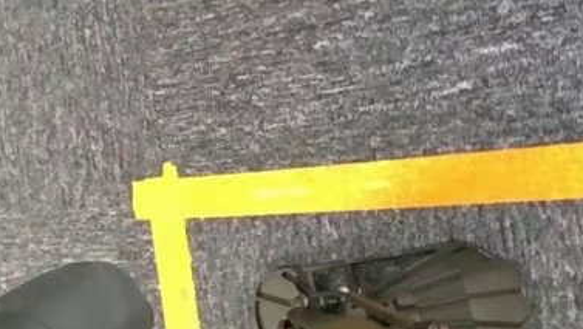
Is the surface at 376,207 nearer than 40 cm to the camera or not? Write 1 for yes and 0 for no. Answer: 0
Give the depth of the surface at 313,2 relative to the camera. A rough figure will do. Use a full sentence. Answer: Judging by eye, the surface at 313,2 is 57 cm from the camera.
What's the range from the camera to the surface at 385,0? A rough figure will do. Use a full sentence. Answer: Seen from the camera, the surface at 385,0 lies at a depth of 55 cm.
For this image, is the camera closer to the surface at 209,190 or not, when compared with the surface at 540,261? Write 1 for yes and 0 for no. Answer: 0
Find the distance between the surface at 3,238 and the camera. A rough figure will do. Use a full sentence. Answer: Along the camera's viewing axis, the surface at 3,238 is 70 cm out.
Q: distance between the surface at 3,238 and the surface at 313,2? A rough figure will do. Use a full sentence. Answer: The straight-line distance between the surface at 3,238 and the surface at 313,2 is 42 cm.
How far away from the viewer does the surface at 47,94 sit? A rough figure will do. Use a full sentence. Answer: Seen from the camera, the surface at 47,94 lies at a depth of 66 cm.
